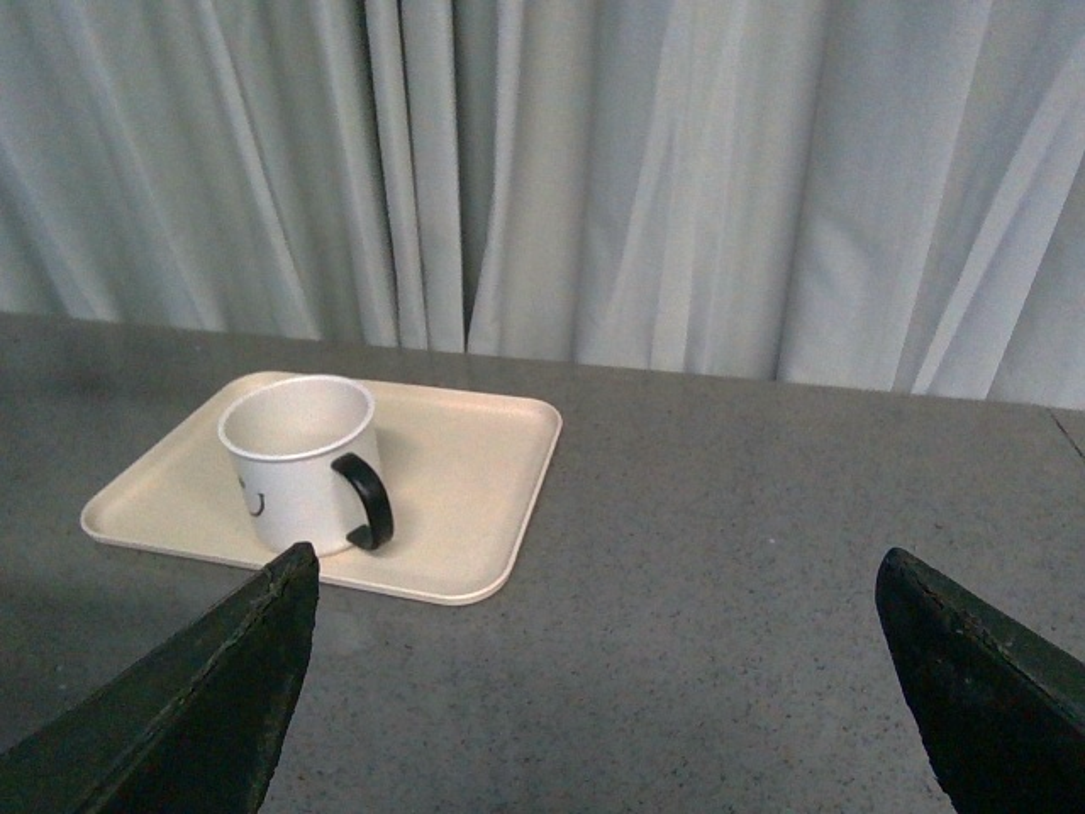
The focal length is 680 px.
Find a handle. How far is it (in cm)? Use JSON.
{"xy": [367, 501], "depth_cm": 39.3}
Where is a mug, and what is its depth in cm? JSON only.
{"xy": [302, 462], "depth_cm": 38.3}
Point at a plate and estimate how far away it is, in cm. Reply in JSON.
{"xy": [475, 492], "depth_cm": 49.3}
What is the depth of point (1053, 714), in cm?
6.8
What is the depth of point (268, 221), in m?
0.636
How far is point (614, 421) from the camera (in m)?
0.573
